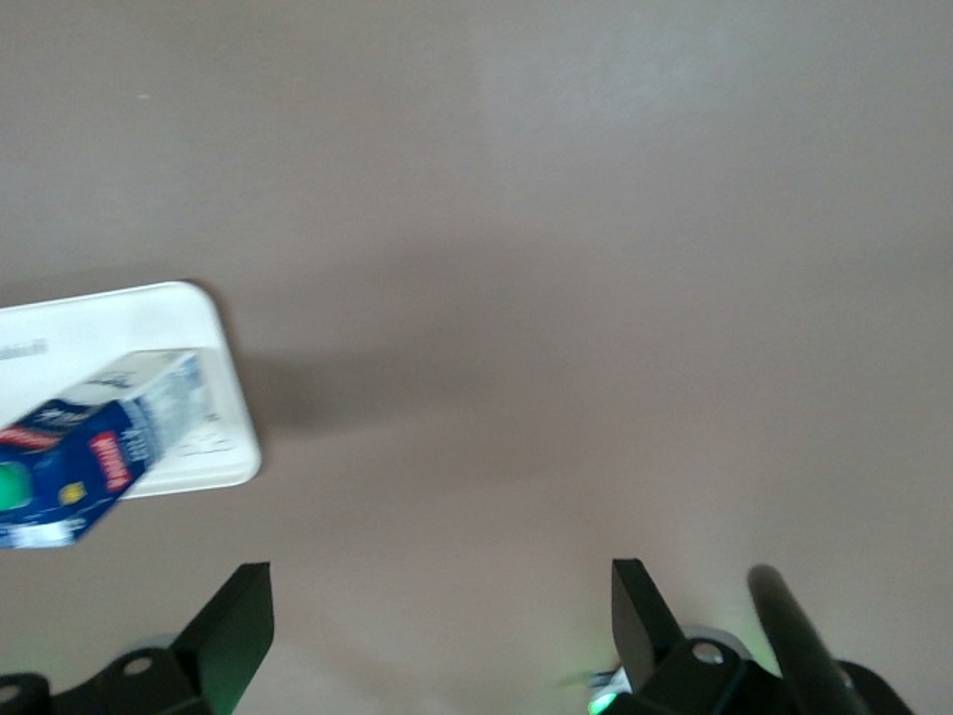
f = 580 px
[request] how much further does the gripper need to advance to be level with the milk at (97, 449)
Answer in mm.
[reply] 261
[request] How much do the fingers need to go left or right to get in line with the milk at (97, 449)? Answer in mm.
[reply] left 271
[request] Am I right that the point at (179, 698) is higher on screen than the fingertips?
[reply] no
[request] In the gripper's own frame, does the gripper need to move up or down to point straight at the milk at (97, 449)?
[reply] down
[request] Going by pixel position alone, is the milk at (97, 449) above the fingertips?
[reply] yes
